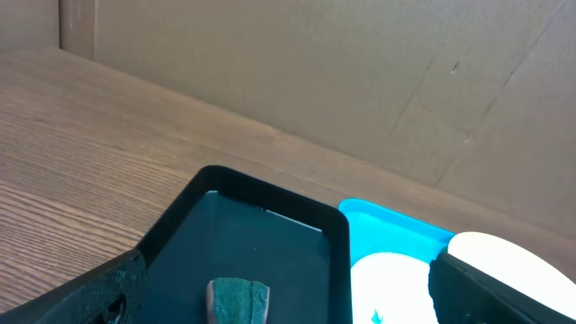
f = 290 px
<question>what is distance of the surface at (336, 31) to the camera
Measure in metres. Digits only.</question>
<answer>0.539</answer>
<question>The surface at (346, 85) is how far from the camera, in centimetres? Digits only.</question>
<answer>57.9</answer>
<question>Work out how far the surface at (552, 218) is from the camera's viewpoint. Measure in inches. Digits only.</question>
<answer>25.3</answer>
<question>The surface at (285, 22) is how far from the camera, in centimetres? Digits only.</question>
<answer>54.4</answer>
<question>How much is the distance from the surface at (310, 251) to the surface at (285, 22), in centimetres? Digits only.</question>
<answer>41.9</answer>
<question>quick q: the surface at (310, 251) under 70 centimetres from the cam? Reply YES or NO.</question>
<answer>YES</answer>
